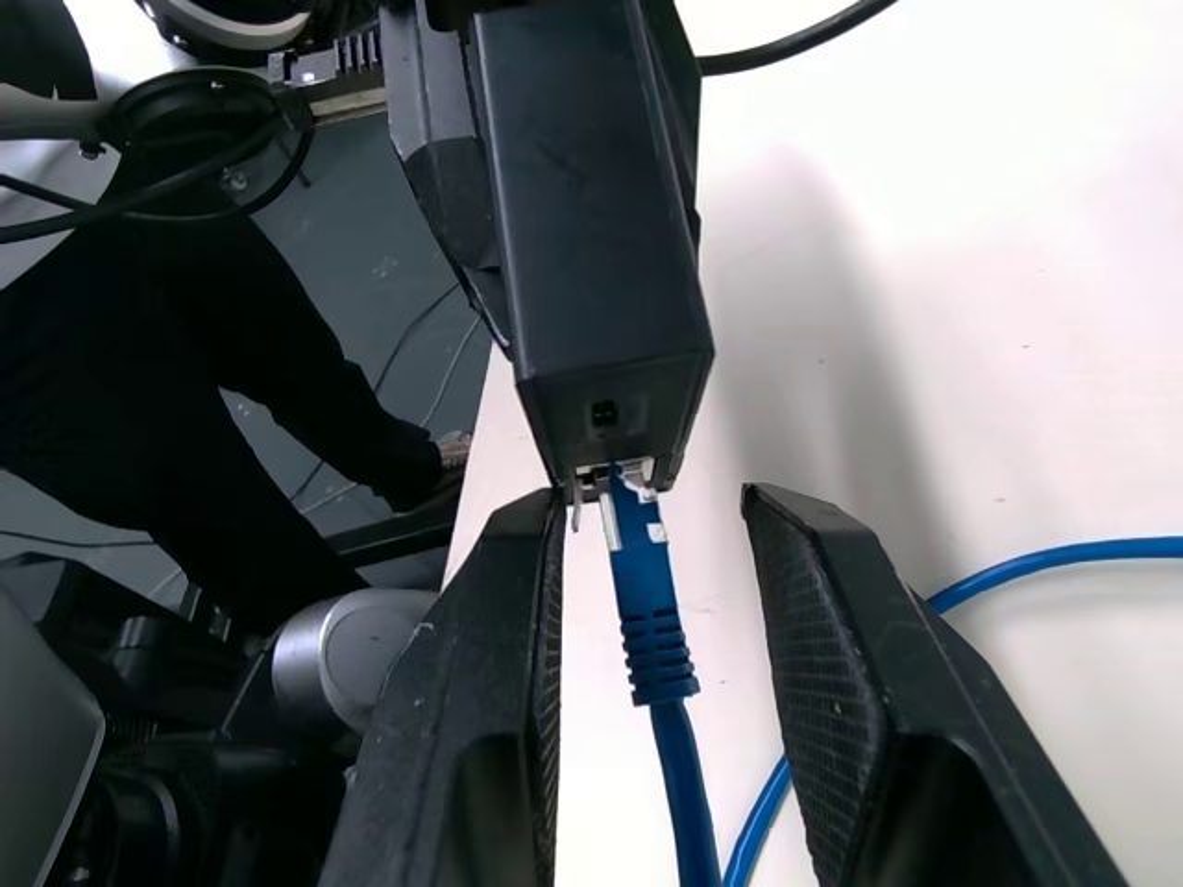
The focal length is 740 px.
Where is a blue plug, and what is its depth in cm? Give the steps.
Location: (629, 507)
Edge pixels: (628, 482), (667, 701)
Size in pixels = √((667 - 628)² + (701 - 482)²) = 222 px
Physical size ≈ 3.1 cm
Distance = focal length × physical size / size in pixels = 740 × 3.1 / 222 = 10.3 cm
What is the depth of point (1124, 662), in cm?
17.4
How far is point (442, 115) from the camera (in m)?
0.09
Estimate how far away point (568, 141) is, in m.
0.08
